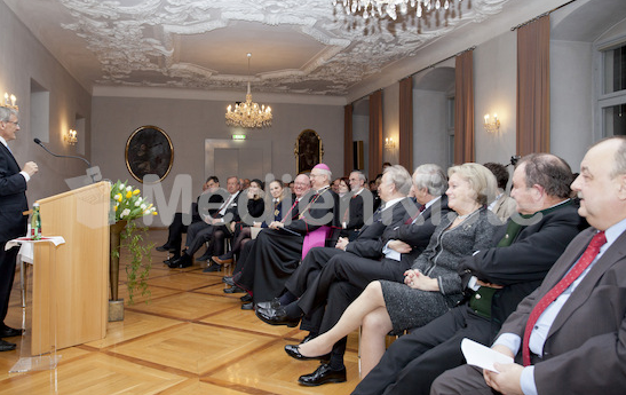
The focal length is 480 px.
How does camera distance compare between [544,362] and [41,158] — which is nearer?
[544,362]

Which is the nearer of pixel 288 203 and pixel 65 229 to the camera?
pixel 65 229

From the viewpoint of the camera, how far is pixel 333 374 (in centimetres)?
285

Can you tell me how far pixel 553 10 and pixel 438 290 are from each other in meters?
5.68

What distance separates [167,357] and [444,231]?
2027 millimetres

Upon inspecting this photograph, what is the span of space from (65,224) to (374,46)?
23.6 feet

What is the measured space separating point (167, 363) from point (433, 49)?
7.99 m

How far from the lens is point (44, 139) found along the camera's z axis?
27.6 ft

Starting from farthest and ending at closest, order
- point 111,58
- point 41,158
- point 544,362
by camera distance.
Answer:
point 111,58 > point 41,158 > point 544,362

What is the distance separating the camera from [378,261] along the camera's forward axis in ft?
10.4

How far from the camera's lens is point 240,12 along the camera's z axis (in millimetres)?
7494

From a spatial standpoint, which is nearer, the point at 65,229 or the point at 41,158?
the point at 65,229

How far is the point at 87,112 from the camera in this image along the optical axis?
12244mm

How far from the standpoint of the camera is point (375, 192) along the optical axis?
9.88m

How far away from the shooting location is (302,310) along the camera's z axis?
3.33 metres

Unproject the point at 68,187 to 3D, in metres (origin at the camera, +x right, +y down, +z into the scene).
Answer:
(-5.19, -0.22, 10.07)

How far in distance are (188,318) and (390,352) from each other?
2.65 m

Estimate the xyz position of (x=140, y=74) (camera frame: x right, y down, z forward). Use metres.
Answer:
(-4.19, -2.96, 11.58)

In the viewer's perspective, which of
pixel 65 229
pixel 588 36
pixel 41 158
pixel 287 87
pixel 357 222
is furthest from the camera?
pixel 287 87

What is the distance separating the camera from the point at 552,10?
21.5 feet

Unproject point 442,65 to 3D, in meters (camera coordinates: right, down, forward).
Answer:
(2.43, -2.48, 9.13)

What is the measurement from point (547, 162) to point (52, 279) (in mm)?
3094

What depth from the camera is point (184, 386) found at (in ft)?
9.08
